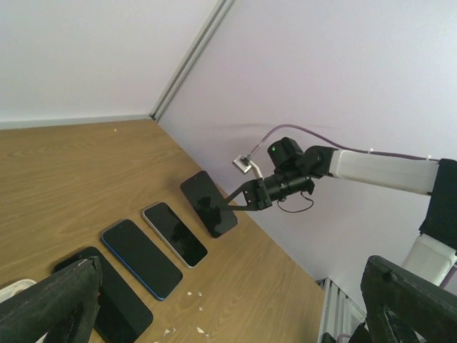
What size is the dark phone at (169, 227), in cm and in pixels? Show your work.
True size: about 14.4 cm
Endpoints: (150, 206), (199, 260)
Apparent size = sqrt((199 - 150)^2 + (260 - 206)^2) = 73 px
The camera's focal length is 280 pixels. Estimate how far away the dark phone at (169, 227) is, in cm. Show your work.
Depth = focal length * true size / apparent size = 280 * 14.4 / 73 = 55.2 cm
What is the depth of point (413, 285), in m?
0.070
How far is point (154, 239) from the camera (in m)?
0.521
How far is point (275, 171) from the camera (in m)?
0.653
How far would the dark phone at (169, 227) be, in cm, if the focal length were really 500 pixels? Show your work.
Depth = focal length * true size / apparent size = 500 * 14.4 / 73 = 98.6 cm
